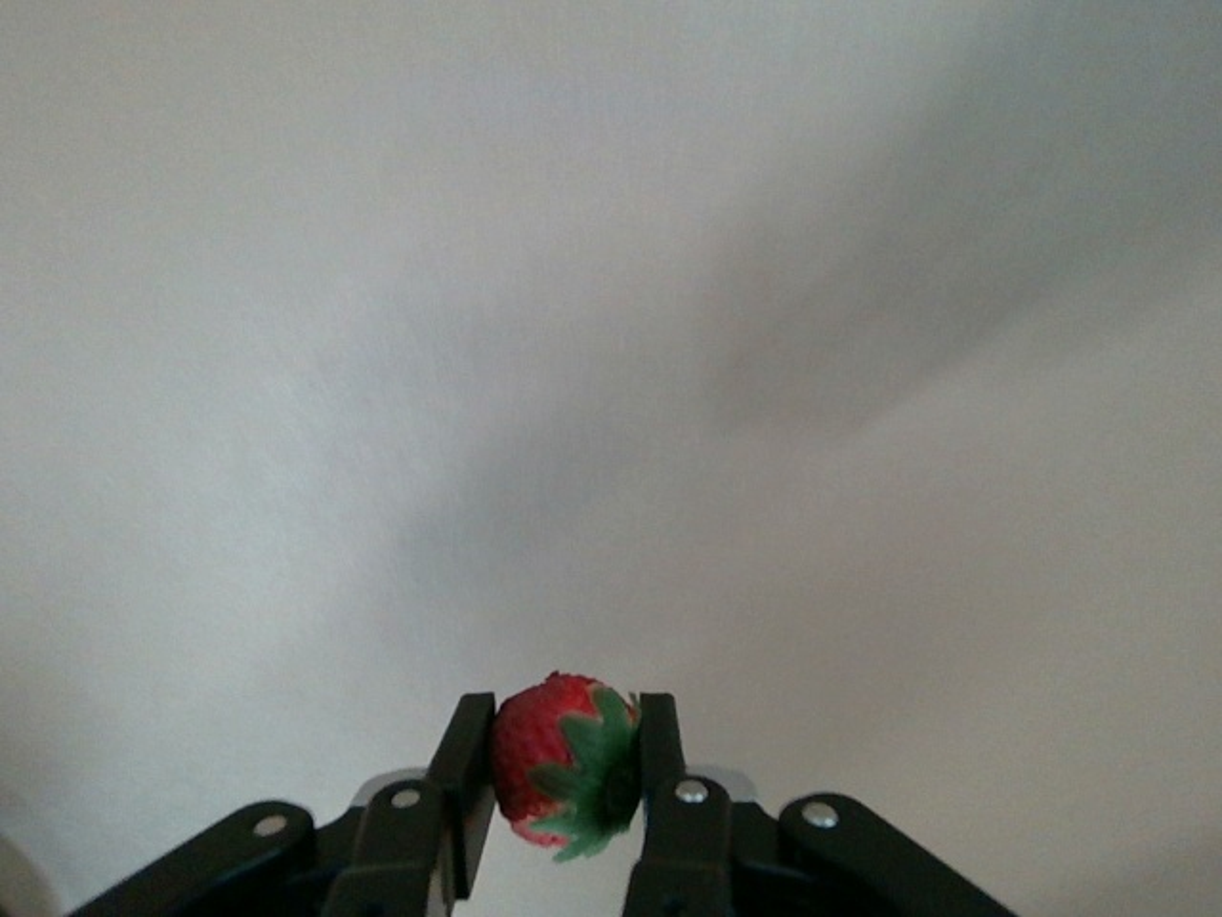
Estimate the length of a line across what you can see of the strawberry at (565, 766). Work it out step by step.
Actual size: about 3.3 cm
Edge pixels: (565, 675), (565, 858)
Size in the image = 858 - 675 = 183 px
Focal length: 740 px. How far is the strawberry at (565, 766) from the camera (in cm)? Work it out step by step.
Depth = focal length * actual size / size in the image = 740 * 3.3 / 183 = 13.3 cm
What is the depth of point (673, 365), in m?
0.24
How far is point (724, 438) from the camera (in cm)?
25.0
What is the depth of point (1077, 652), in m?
0.27
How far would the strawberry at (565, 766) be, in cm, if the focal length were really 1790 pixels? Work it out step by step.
Depth = focal length * actual size / size in the image = 1790 * 3.3 / 183 = 32.3 cm
